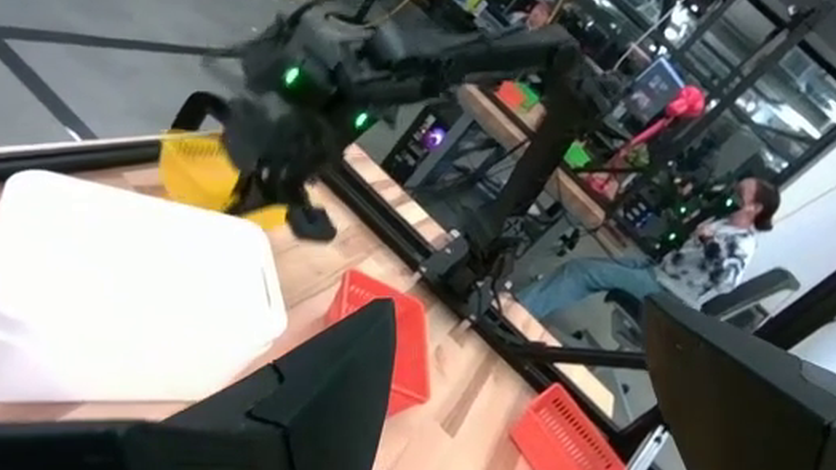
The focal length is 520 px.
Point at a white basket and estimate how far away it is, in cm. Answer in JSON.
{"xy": [130, 312], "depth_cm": 34.5}
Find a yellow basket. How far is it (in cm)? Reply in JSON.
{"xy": [211, 186], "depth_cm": 55.3}
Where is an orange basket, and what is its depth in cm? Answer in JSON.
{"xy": [558, 440], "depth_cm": 73.1}
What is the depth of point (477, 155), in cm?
314.7
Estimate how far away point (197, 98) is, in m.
0.723
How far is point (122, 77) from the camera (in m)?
2.007
